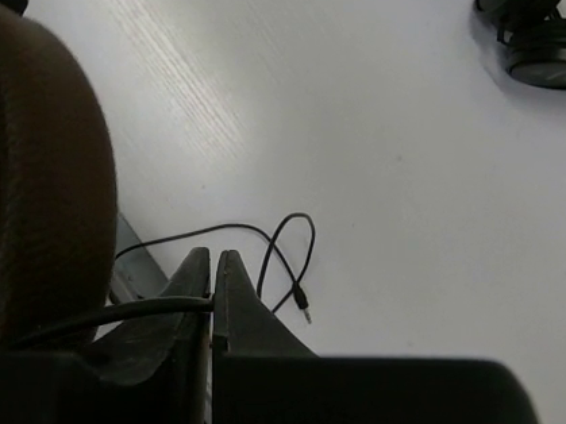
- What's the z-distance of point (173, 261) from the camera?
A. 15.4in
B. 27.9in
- A
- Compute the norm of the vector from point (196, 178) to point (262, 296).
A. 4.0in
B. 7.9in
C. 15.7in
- A
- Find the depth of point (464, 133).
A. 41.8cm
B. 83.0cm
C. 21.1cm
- A
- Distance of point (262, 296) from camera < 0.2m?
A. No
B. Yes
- A
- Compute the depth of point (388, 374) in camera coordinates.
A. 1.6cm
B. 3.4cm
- B
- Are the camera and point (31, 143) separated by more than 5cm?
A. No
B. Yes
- B
